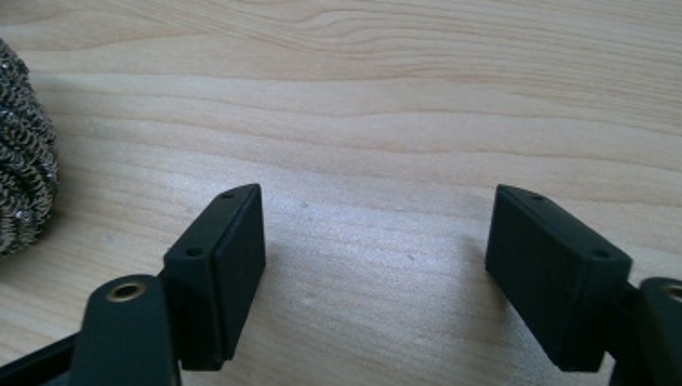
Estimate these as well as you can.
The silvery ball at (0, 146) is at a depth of 9.3 cm.
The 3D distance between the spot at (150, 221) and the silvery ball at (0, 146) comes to 3.7 cm.
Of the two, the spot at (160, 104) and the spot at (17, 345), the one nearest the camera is the spot at (17, 345).
